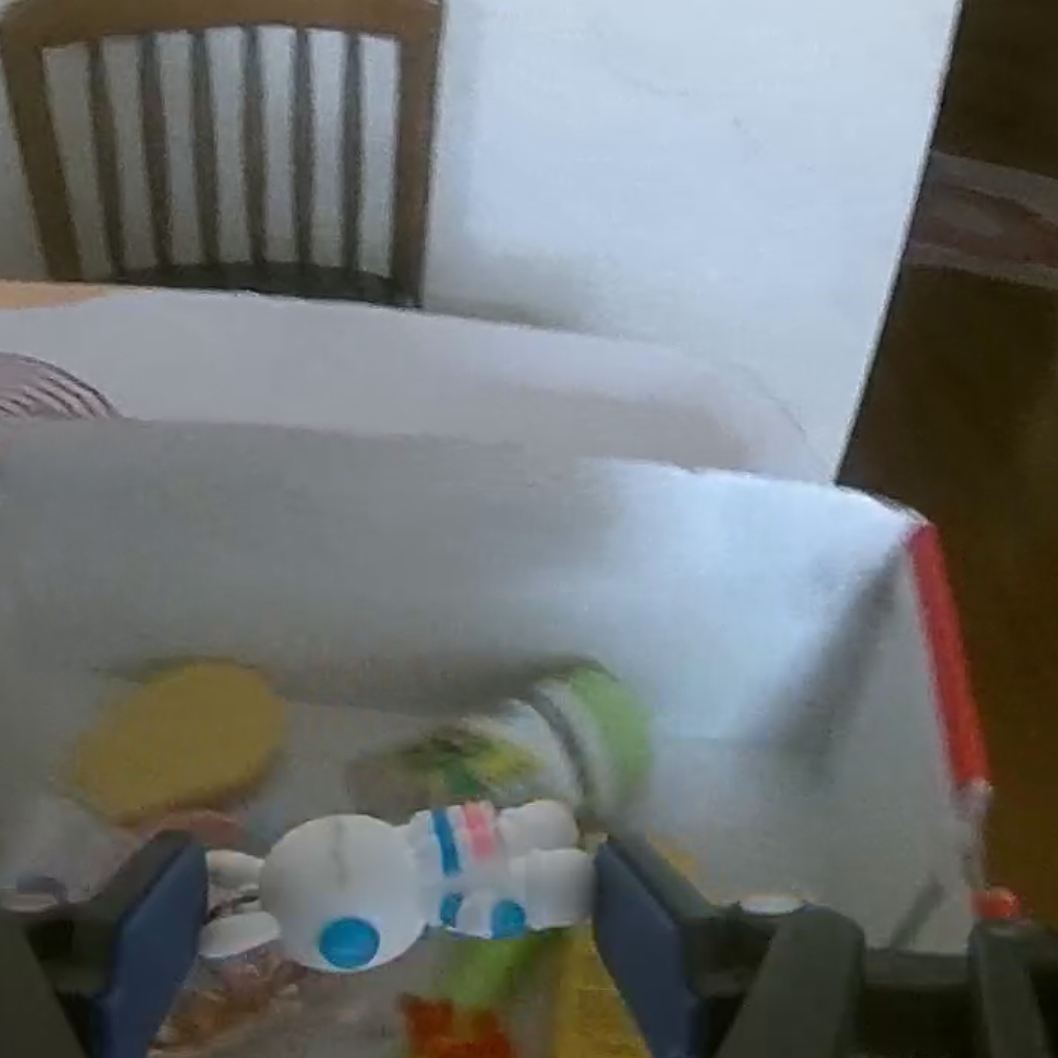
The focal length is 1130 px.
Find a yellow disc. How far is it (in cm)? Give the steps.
Location: (176, 734)
Edge pixels: (69, 784), (284, 704)
Size in the image = sqrt((284 - 69)^2 + (784 - 704)^2) = 229 px
Real size ≈ 7.4 cm
Distance = focal length * real size / size in the image = 1130 * 7.4 / 229 = 36.5 cm
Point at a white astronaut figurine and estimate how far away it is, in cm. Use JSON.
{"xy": [415, 884], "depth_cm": 14.1}
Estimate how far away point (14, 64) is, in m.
1.018
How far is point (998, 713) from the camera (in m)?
1.360
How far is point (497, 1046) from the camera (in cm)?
26.8
